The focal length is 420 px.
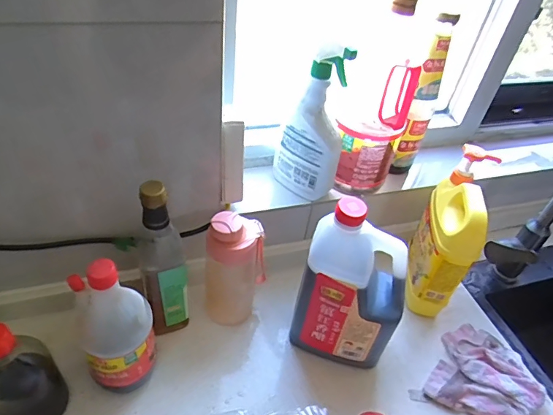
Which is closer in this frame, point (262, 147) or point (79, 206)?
point (79, 206)

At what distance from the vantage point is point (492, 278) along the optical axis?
0.785 metres

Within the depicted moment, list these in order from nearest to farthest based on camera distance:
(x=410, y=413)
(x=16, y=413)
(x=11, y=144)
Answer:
(x=16, y=413), (x=11, y=144), (x=410, y=413)

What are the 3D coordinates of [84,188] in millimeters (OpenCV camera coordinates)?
(-260, -25, 568)

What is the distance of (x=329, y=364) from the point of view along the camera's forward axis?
619 millimetres

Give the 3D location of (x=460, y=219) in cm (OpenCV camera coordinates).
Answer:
(26.7, 1.7, 60.7)

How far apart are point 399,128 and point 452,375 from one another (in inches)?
14.76

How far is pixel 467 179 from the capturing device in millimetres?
636

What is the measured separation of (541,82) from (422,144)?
25.3 cm

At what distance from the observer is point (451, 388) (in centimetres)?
60.1

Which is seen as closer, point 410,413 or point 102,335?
point 102,335

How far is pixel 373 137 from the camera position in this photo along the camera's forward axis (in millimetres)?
625

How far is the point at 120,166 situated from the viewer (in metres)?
0.586

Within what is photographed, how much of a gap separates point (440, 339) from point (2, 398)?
0.603 metres

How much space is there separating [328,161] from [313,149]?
0.029 m

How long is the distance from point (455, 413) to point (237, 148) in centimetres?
48.0

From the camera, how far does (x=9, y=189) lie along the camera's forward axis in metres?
0.531

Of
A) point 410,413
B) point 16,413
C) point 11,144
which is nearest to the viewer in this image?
point 16,413

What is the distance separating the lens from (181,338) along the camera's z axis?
0.641 metres

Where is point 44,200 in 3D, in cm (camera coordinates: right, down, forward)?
(-30.5, -0.9, 55.1)

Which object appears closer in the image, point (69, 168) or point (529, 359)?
point (69, 168)

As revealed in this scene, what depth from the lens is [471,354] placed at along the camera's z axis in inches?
25.30

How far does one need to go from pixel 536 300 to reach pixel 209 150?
2.936 feet
